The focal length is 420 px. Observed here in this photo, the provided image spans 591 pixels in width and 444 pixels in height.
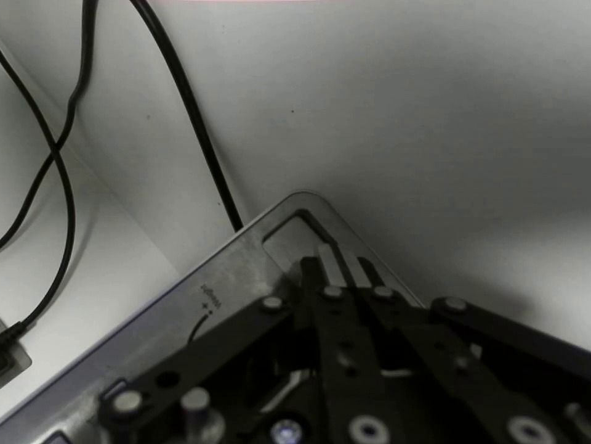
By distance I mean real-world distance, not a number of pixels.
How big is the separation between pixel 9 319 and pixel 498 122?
436 millimetres

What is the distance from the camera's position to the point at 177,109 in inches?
10.23

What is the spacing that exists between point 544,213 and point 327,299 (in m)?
0.079

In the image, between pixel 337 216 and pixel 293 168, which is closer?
pixel 337 216

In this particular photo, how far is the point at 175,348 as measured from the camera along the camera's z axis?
0.139 metres

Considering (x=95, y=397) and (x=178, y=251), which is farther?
(x=178, y=251)

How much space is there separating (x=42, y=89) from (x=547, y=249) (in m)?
0.463

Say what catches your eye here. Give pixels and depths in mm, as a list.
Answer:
- large rectangular button (288, 240): 173 mm

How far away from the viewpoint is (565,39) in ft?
0.379

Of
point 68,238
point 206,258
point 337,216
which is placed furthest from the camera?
point 68,238

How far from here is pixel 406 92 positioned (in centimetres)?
15.2

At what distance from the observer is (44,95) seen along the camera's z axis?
0.424 metres

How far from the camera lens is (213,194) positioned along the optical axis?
0.292 meters

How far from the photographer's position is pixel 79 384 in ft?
0.408

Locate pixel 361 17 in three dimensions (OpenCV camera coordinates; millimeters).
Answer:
(22, -70, 147)

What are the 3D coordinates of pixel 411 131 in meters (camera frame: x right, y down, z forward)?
(0.042, -0.033, 0.160)

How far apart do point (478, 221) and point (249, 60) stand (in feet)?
0.391

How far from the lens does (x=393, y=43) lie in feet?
0.476
